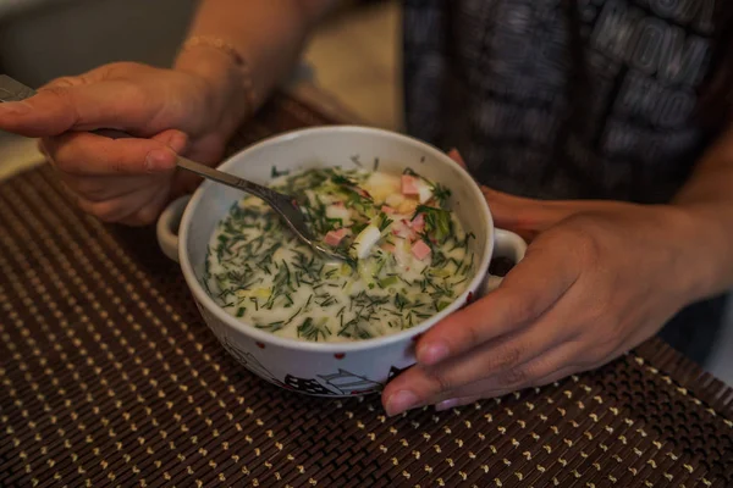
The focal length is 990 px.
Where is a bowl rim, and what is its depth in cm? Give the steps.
Pixel: (315, 344)
Edge pixels: (181, 261), (494, 229)
Apparent size = √((494 − 181)² + (261 − 229)²) = 315 px
True size ≈ 13.0 cm
Depth = focal length × true size ÷ apparent size = 990 × 13.0 ÷ 315 = 40.9 cm
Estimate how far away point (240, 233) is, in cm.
49.2
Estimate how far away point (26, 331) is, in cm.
48.8
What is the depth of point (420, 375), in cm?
41.9
